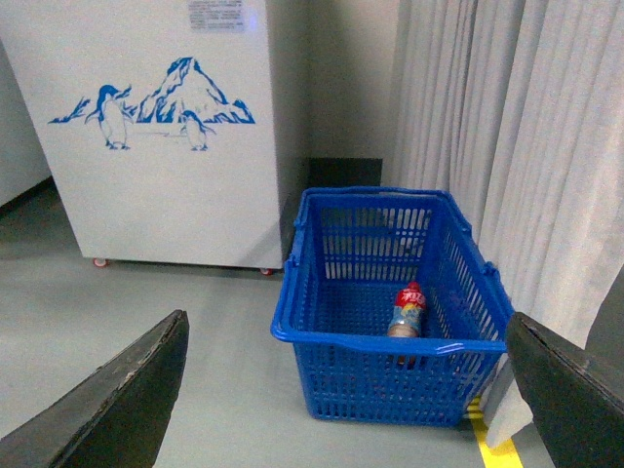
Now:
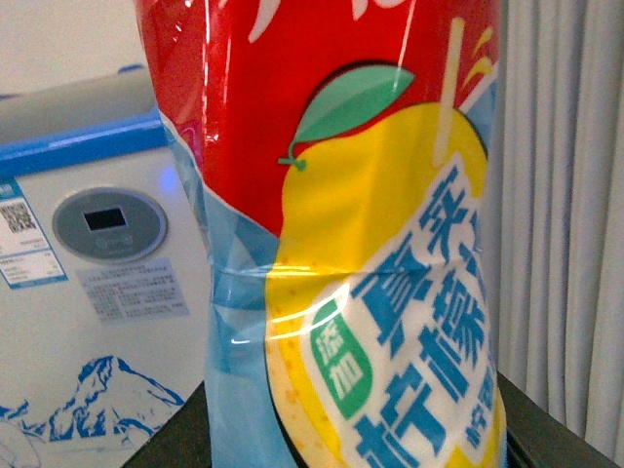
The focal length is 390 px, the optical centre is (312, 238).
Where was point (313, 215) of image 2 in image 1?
out of view
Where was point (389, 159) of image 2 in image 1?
out of view
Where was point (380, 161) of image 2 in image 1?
out of view
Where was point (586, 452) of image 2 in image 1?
on the gripper
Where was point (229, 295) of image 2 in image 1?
out of view
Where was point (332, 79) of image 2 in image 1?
out of view
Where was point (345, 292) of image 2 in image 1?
out of view
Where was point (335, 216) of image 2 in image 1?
out of view
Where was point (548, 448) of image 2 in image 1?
on the gripper
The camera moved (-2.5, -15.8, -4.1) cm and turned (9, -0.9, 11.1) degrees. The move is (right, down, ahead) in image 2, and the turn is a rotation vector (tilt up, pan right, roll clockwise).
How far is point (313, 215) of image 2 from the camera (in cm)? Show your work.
Same point in image 1: out of view, so can't triangulate
Depth by eye ≈ 6.4 cm
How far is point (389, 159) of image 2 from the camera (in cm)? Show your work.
Same point in image 1: out of view, so can't triangulate
Depth by eye ≈ 6.3 cm
